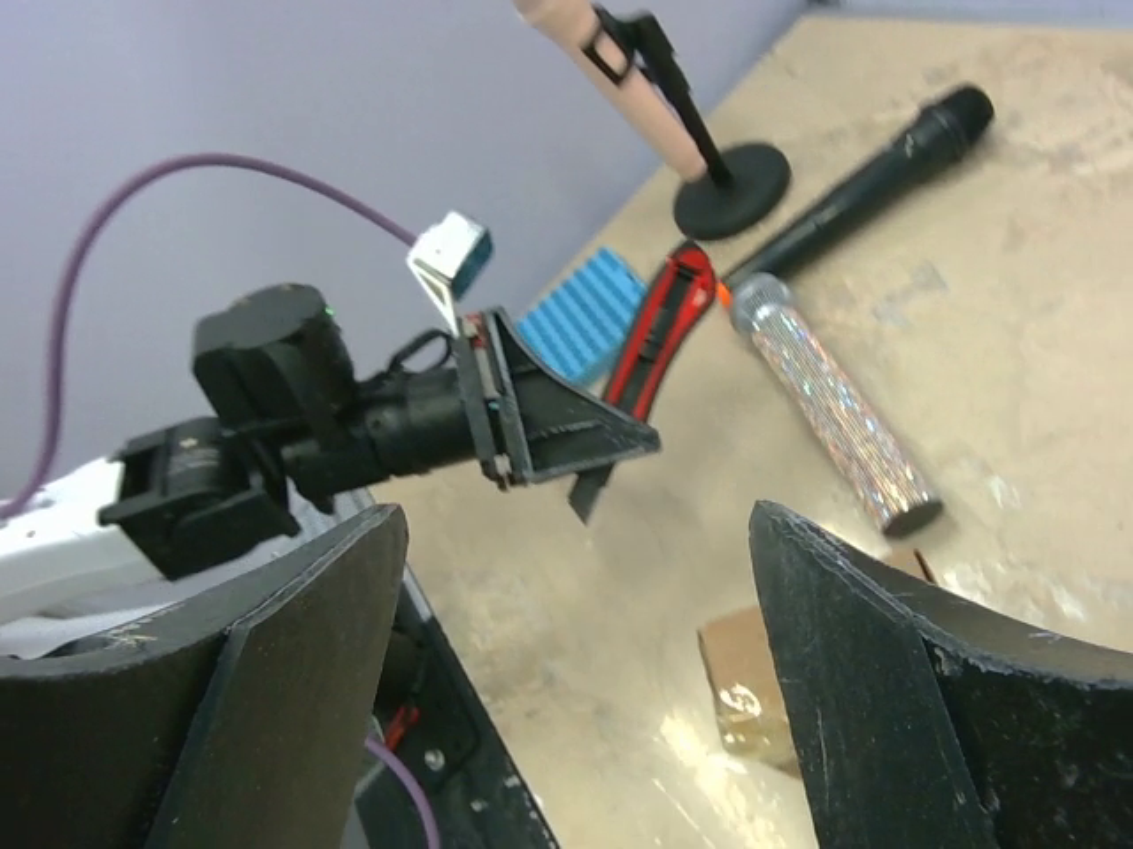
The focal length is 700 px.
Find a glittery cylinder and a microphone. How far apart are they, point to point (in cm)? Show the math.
Glittery cylinder: pixel (898, 499), depth: about 39.4 cm
Microphone: pixel (949, 124), depth: about 50.7 cm
Gap across the image: about 28.1 cm
Depth gap = 50.7 - 39.4 = 11.3 cm
Distance = sqrt(gap across the image^2 + depth gap^2) = sqrt(28.1^2 + 11.3^2) = 30.3 cm
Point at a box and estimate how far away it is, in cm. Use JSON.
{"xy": [749, 706], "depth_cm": 31.5}
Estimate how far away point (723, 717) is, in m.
0.320
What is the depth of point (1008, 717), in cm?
5.8
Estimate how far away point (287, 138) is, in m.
0.602
